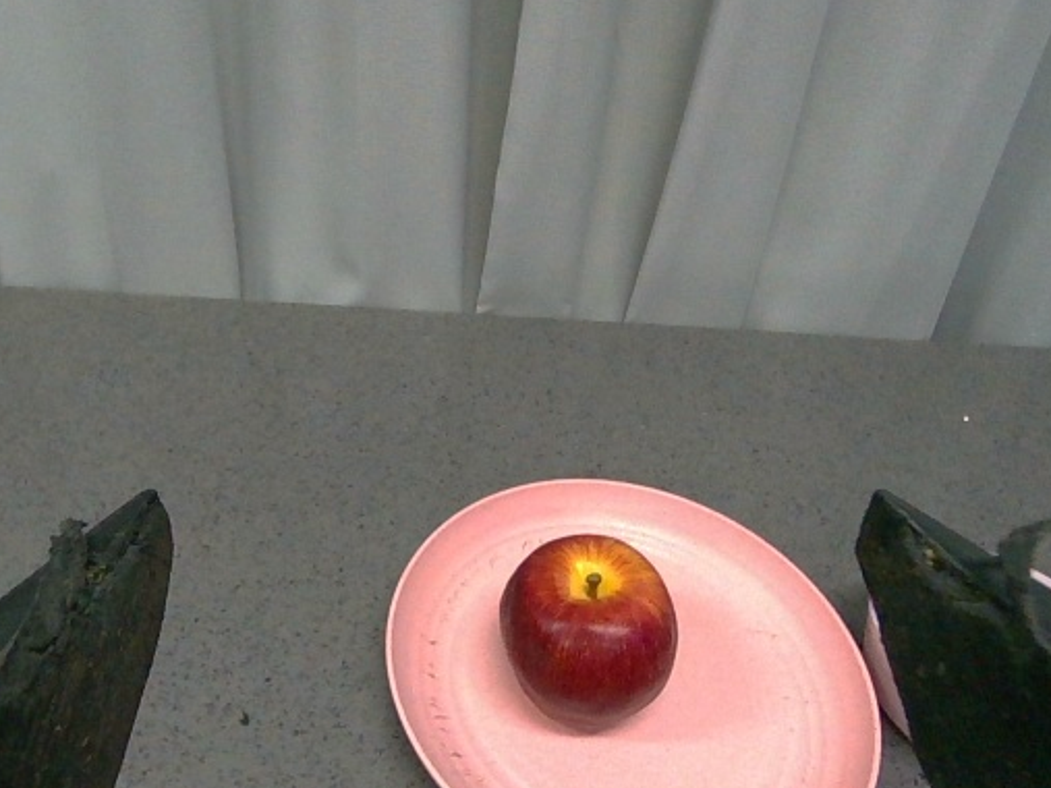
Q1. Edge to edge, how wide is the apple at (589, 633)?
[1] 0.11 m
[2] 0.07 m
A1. 2

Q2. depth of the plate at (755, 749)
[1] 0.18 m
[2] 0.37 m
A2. 2

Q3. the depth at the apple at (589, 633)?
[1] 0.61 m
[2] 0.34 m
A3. 2

